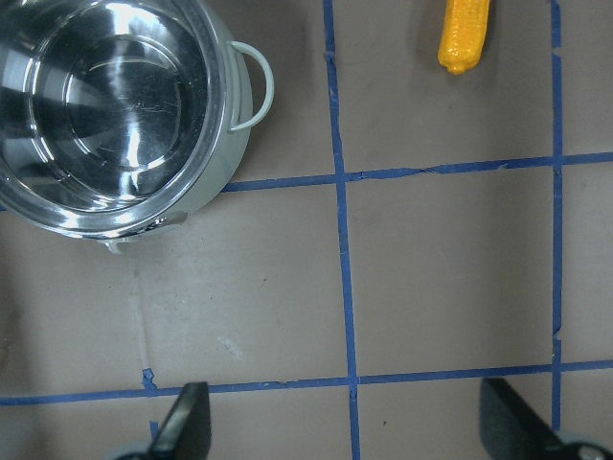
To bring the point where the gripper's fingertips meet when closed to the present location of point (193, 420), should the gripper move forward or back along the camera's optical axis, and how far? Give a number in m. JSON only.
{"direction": "back", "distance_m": 0.032}

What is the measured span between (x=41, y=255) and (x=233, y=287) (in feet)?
0.751

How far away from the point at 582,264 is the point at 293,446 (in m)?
0.399

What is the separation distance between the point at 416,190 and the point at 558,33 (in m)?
0.220

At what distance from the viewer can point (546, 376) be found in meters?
0.515

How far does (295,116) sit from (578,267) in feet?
1.180

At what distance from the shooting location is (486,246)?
1.630 feet

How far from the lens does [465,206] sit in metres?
0.491

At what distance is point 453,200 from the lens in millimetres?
491

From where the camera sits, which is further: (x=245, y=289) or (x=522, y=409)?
(x=245, y=289)

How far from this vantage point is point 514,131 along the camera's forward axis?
47.9 cm

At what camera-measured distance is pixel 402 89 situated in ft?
1.564

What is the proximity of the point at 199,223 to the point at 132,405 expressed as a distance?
0.242 meters

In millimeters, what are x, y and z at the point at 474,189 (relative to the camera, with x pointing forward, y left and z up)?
(489, -179, 42)

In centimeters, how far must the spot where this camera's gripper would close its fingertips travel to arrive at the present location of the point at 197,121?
34.5

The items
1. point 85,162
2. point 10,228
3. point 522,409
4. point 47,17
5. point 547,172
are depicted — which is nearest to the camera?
point 522,409

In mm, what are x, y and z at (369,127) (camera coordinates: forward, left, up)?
(483, -62, 108)

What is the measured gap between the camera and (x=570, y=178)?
0.483 metres

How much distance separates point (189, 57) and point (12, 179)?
0.630 ft

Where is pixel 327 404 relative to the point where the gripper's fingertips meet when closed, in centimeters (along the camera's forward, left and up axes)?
(36.9, -0.7, -15.2)

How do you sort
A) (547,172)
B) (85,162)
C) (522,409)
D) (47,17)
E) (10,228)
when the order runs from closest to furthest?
(522,409)
(47,17)
(85,162)
(547,172)
(10,228)

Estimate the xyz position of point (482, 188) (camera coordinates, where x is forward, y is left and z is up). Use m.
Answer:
(0.488, -0.187, 0.043)

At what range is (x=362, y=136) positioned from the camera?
1.592 feet

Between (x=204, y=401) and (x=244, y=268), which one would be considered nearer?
(x=204, y=401)

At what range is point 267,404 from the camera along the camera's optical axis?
531mm

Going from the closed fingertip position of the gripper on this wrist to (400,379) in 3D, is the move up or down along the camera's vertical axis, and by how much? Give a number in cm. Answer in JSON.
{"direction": "down", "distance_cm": 12.0}

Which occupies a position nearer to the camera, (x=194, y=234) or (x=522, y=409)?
(x=522, y=409)
